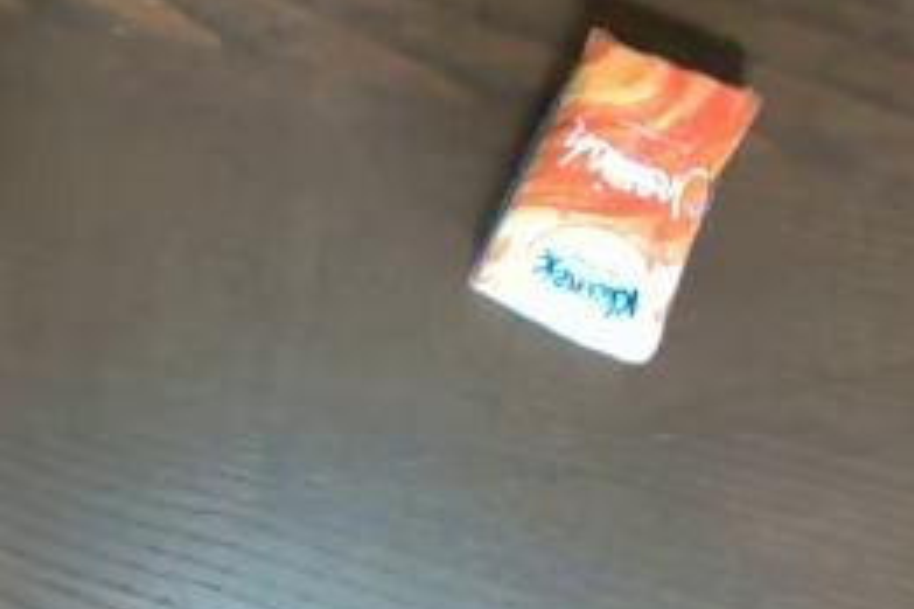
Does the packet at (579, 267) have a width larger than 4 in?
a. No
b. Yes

a

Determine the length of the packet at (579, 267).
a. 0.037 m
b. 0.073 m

b

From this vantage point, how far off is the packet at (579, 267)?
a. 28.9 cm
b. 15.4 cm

a

